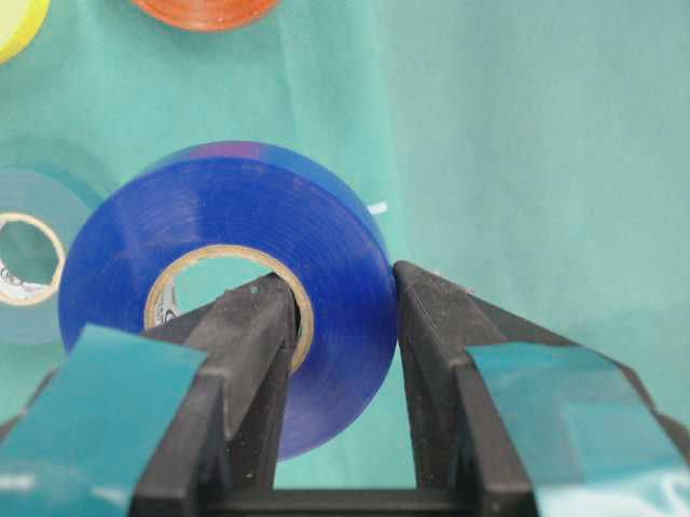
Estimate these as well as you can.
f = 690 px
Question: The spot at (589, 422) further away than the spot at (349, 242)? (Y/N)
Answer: N.

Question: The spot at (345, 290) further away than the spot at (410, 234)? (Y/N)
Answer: N.

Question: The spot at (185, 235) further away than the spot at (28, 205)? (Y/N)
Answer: N.

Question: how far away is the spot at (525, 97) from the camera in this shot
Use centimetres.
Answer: ~28.8 centimetres.

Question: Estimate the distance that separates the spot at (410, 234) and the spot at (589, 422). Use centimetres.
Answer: ~22.7 centimetres.

